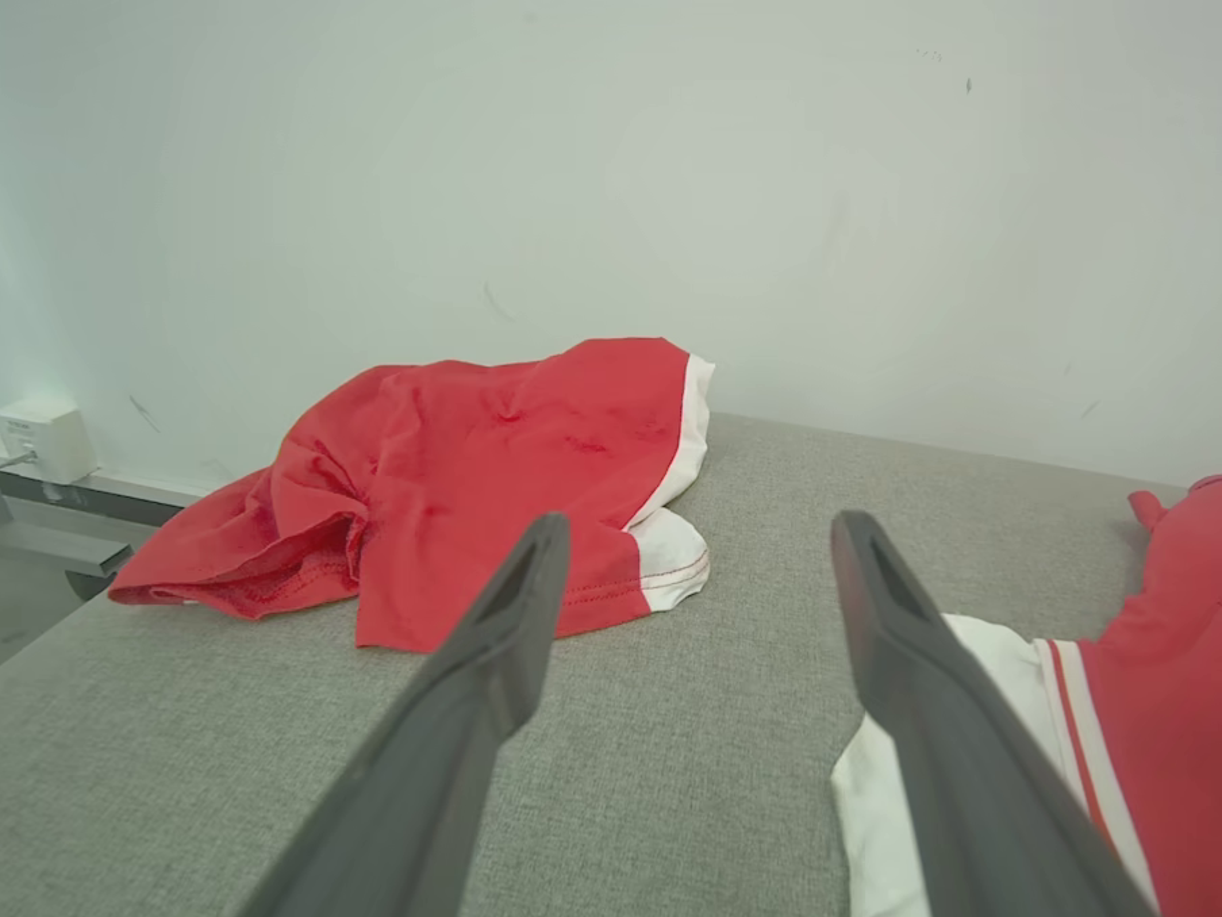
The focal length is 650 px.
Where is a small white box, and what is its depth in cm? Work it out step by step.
Location: (39, 424)
Opposite edges: (32, 399), (60, 483)
Span in the image = sqrt((60 - 32)^2 + (483 - 399)^2) = 89 px
Actual span: about 10.3 cm
Distance = focal length * actual span / span in the image = 650 * 10.3 / 89 = 75.2 cm
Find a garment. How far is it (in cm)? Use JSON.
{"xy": [449, 448], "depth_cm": 36.2}
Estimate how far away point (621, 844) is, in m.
0.199
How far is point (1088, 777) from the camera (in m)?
0.219
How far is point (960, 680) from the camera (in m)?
0.073
